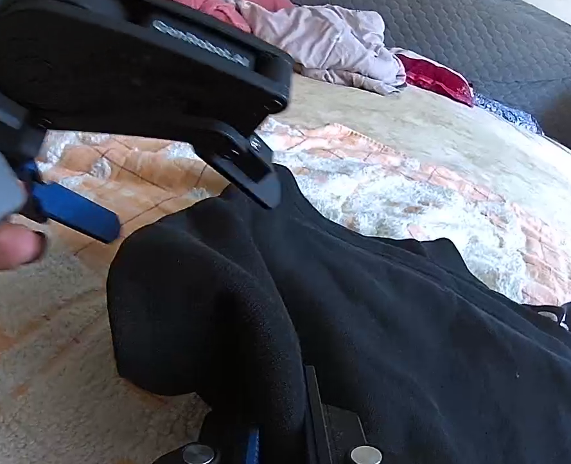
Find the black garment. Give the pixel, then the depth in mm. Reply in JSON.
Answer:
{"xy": [478, 373], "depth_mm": 164}

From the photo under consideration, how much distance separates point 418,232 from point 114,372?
0.252 m

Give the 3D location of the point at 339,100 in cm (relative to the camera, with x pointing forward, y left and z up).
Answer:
(77.1, -10.9, 27.0)

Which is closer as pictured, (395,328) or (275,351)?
(275,351)

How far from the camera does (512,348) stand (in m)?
0.179

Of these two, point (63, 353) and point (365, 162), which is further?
point (365, 162)

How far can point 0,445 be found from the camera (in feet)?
0.353

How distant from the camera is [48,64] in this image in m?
0.082

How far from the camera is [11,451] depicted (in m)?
0.108

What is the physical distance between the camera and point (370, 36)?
0.999 m

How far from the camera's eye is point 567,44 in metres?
1.368

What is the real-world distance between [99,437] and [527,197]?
632 millimetres

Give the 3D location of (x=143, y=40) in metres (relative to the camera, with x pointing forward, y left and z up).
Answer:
(0.080, 0.032, 0.045)

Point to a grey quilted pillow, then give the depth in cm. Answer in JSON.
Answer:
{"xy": [446, 18], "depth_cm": 156.6}

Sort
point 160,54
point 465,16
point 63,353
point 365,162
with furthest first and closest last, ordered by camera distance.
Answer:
point 465,16 → point 365,162 → point 63,353 → point 160,54

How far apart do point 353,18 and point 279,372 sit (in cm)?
111.8

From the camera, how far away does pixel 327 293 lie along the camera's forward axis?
0.188 metres

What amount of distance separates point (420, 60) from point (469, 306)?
150.5 cm

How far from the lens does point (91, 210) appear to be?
0.194 metres
